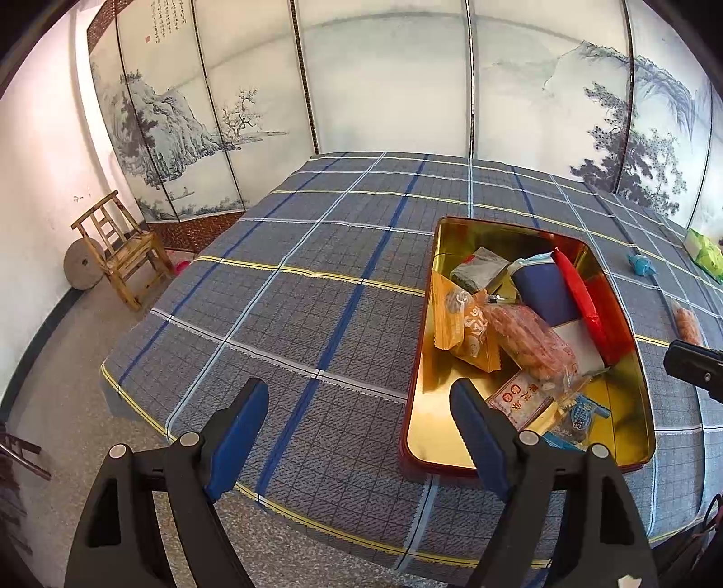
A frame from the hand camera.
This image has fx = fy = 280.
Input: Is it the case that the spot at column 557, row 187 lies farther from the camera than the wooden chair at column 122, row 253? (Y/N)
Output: N.
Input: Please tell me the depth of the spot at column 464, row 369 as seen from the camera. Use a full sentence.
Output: The spot at column 464, row 369 has a depth from the camera of 19.9cm.
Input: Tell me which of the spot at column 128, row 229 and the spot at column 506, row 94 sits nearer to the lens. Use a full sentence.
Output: Weighing the spot at column 128, row 229 against the spot at column 506, row 94 for camera distance, the nearer is the spot at column 506, row 94.
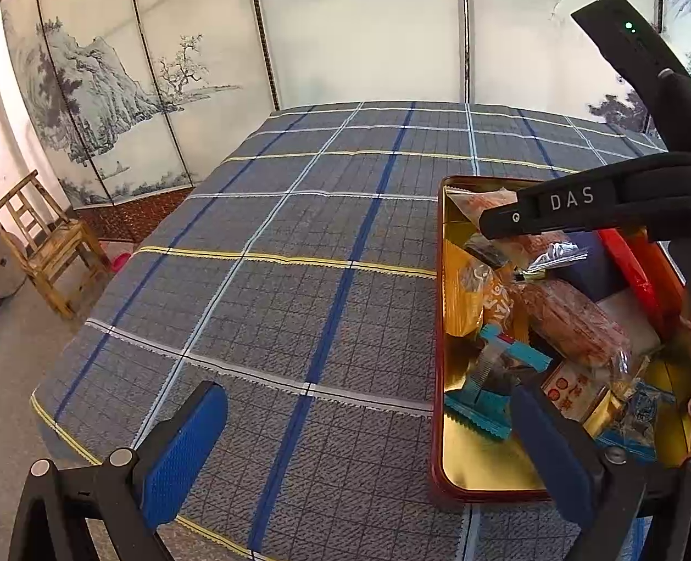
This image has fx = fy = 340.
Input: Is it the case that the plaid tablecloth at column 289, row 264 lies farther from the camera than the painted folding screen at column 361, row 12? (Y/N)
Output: N.
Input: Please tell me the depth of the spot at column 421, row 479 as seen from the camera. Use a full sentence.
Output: The spot at column 421, row 479 has a depth from the camera of 15.0cm.
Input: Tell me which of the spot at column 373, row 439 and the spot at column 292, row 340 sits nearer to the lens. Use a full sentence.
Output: Weighing the spot at column 373, row 439 against the spot at column 292, row 340 for camera distance, the nearer is the spot at column 373, row 439.
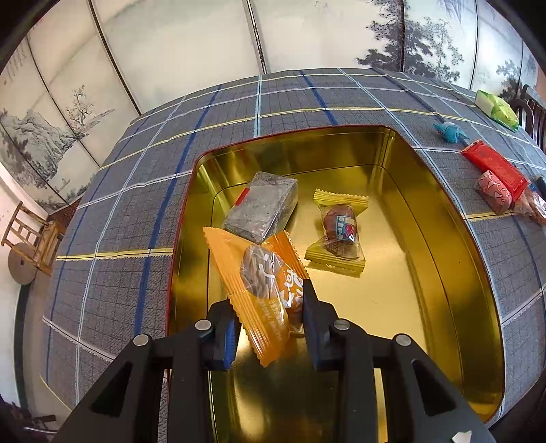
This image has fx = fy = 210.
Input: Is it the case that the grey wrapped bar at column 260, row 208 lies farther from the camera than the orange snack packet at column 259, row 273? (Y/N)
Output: Y.
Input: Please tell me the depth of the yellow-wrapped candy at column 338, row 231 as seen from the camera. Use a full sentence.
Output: The yellow-wrapped candy at column 338, row 231 has a depth from the camera of 13.3cm.
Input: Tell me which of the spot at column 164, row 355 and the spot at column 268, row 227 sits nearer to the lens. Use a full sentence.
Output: Weighing the spot at column 164, row 355 against the spot at column 268, row 227 for camera distance, the nearer is the spot at column 164, row 355.
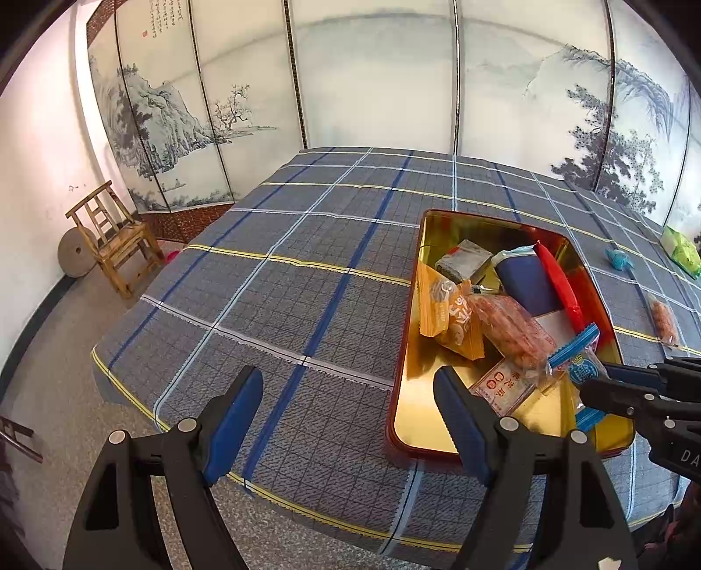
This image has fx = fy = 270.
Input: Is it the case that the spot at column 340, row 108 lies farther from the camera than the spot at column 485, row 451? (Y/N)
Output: Y.
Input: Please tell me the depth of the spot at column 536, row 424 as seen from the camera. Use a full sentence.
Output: The spot at column 536, row 424 has a depth from the camera of 14.8cm.
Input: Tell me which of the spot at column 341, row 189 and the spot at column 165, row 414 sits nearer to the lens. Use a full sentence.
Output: Weighing the spot at column 341, row 189 against the spot at column 165, row 414 for camera distance, the nearer is the spot at column 165, row 414.
